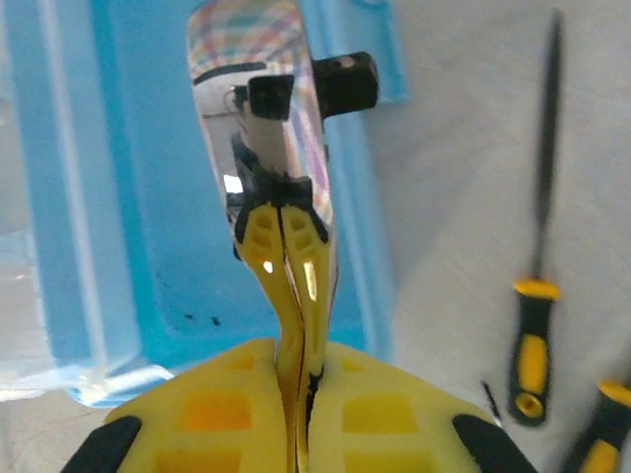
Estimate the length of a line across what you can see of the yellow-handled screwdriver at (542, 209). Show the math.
Physical size ≈ 17.4 cm
Endpoints: (529, 425), (554, 11)
Size in pixels = sqrt((554 - 529)^2 + (425 - 11)^2) = 415 px
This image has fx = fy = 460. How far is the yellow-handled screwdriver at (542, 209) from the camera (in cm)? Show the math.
Distance = focal length * physical size / size in pixels = 460 * 17.4 / 415 = 19.3 cm
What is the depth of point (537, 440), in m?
0.20
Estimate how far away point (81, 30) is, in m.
0.18
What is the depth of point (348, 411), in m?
0.07
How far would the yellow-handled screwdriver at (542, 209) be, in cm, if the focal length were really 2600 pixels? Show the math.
Distance = focal length * physical size / size in pixels = 2600 * 17.4 / 415 = 109.0 cm
